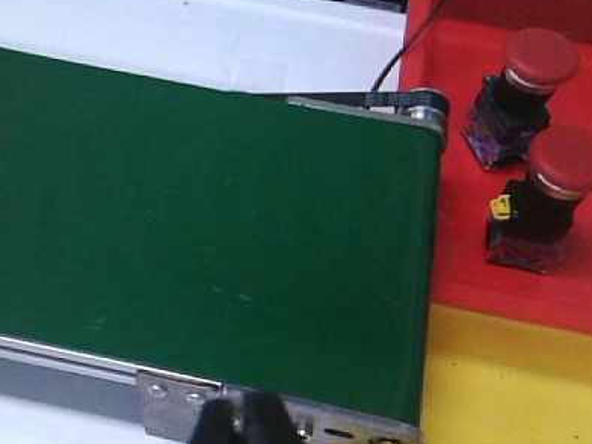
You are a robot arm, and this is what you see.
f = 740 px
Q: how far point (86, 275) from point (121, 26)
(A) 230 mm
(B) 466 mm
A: A
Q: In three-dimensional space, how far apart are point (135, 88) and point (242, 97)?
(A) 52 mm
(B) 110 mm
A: A
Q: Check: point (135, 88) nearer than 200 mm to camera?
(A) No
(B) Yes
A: A
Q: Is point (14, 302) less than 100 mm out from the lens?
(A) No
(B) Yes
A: A
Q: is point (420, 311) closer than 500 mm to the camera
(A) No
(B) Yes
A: B
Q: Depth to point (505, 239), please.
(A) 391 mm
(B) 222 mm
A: A
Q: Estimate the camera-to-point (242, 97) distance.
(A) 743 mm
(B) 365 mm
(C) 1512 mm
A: B
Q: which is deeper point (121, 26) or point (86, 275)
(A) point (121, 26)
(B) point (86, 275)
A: A
